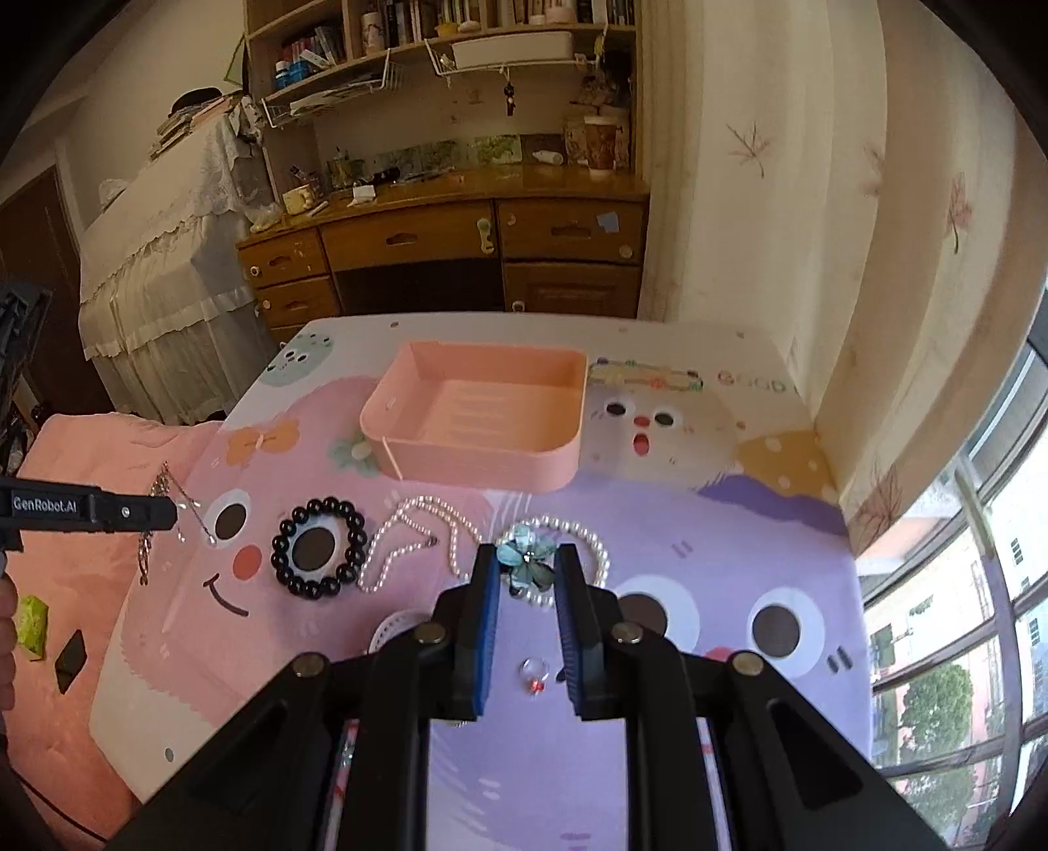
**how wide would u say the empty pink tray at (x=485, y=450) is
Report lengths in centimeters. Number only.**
18.7

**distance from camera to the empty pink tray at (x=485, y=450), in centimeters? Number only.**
27.1

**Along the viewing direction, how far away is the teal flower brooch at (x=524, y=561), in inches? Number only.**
4.8

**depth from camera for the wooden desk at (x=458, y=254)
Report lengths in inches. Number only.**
34.5

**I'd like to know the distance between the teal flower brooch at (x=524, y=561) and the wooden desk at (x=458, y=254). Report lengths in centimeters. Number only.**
92.5

